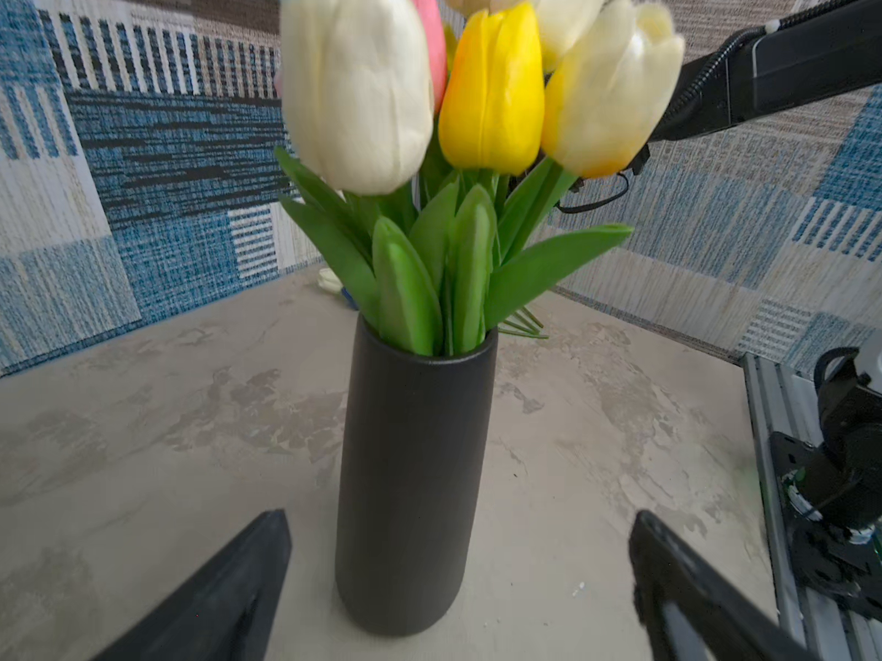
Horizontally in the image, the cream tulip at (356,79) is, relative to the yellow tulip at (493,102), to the left.
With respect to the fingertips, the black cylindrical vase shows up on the left side of the frame.
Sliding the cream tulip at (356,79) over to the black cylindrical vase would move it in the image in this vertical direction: down.
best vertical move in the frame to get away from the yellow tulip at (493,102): down
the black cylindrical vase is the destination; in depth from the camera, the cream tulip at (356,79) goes farther
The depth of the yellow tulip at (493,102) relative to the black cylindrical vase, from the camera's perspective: closer.
